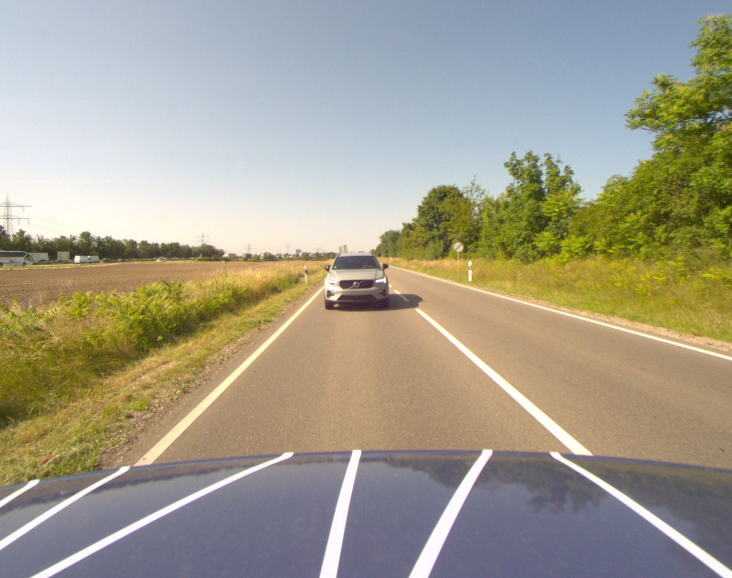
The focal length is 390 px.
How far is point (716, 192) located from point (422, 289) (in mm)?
10341

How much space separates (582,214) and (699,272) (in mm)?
6484

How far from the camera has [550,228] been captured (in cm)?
2026

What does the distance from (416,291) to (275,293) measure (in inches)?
252

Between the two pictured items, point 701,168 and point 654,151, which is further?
point 654,151

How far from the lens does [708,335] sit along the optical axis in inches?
292

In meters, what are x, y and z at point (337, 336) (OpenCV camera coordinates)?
(-0.60, 0.96, 8.08)

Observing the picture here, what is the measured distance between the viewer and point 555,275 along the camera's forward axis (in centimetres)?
1693

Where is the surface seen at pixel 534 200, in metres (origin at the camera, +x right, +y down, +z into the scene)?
(9.04, -4.82, 20.72)

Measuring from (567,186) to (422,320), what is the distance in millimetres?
13832

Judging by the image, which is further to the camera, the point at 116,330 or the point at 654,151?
the point at 654,151

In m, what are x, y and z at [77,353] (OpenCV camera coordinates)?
(-4.41, 0.97, 5.88)

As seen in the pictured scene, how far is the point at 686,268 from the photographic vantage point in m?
10.9

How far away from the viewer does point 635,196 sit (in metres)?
13.3

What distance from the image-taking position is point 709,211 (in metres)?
11.6

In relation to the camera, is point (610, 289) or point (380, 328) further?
point (610, 289)

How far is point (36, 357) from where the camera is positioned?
527cm

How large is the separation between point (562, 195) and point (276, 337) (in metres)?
16.2

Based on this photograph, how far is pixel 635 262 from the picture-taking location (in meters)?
14.3

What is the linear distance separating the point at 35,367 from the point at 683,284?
1421 centimetres

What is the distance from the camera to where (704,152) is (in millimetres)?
11290

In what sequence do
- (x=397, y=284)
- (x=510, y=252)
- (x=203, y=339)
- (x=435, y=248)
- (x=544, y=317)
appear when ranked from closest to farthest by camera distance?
(x=203, y=339), (x=544, y=317), (x=397, y=284), (x=510, y=252), (x=435, y=248)

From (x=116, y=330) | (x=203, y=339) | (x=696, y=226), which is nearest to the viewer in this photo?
(x=116, y=330)
